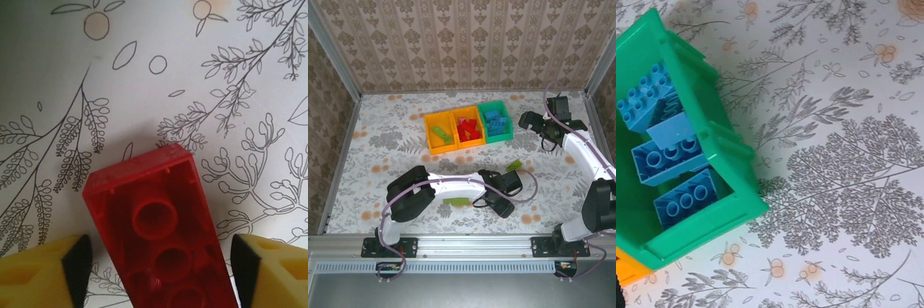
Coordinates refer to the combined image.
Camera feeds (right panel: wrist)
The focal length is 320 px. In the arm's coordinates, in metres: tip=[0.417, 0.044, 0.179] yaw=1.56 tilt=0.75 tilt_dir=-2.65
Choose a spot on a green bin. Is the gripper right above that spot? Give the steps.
Green bin: at (706, 224)
Spot straight below the gripper: (865, 249)
Offset right in the picture ≈ -0.115 m
Offset up in the picture ≈ 0.020 m
Picture right, in the arm's axes = (cos(yaw), sin(yaw)) = (cos(1.56), sin(1.56)) = (0.011, 1.000)
Picture up, in the arm's axes = (-sin(yaw), cos(yaw)) = (-1.000, 0.011)
Move = offset right × picture right + offset up × picture up = -0.115 × (0.011, 1.000) + 0.020 × (-1.000, 0.011) = (-0.021, -0.115) m
New position = tip + move = (0.417, 0.044) + (-0.021, -0.115) = (0.396, -0.071) m
Length of the move = √((-0.021)² + (-0.115)²) = 0.117 m
Lined up (within 0.02 m)? 0.117 ≥ 0.02, so no
